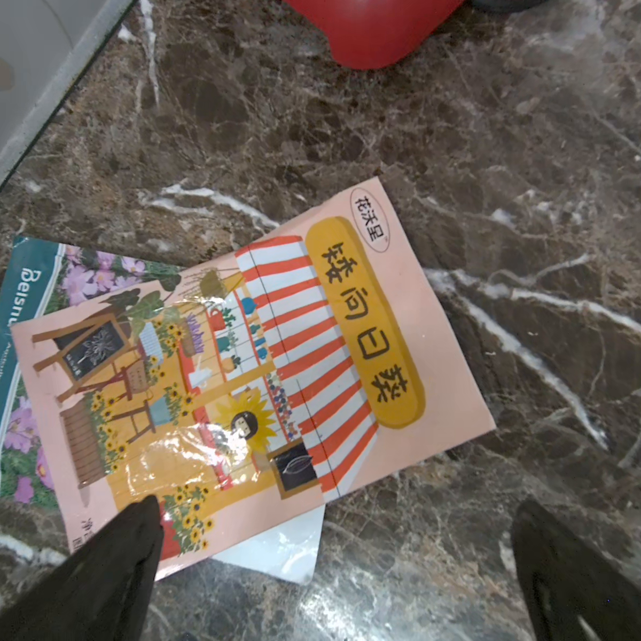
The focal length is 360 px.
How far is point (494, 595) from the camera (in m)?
0.140
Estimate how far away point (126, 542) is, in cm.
8.2
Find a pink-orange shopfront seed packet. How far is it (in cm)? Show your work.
Position in the image: (240, 392)
Opposite edges: (50, 466), (440, 307)
Apparent span = √((440 - 50)² + (466 - 307)²) = 421 px
True span ≈ 17.7 cm
Distance from the camera = focal length · true span / apparent span = 360 · 17.7 / 421 = 15.1 cm
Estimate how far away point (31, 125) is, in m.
0.245
